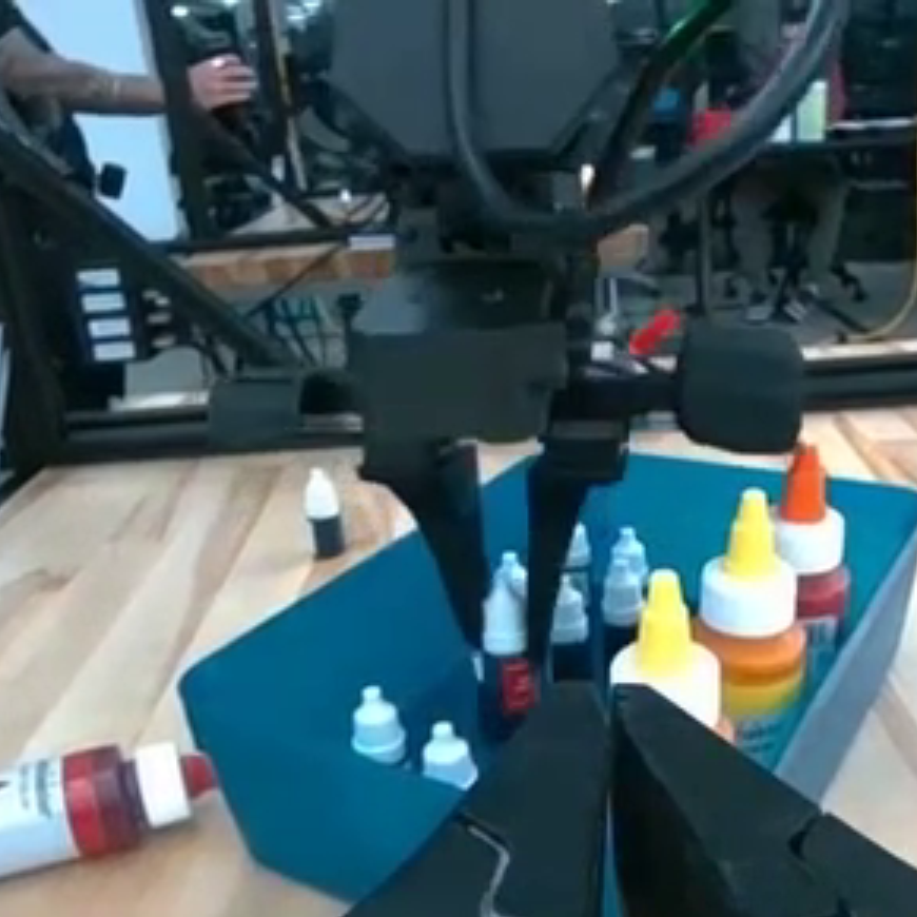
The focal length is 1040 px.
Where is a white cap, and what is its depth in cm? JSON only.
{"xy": [377, 722], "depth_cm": 34.0}
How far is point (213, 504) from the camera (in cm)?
64.7
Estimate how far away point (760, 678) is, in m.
0.297
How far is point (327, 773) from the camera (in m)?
0.291
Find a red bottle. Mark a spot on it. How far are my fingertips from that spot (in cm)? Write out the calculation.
Where the fingertips would meet: at (624, 744), depth ≈ 10.9 cm
Red bottle: at (67, 807), depth ≈ 32.9 cm
Ahead = object depth - fingertip depth = 32.9 - 10.9 = 22.0 cm
Right of the fingertips ≈ -15.7 cm
Down from the fingertips ≈ 5.8 cm
Straight-line distance = √(ahead² + right² + down²) = √(22.0² + (-15.7)² + 5.8²) = 27.6 cm
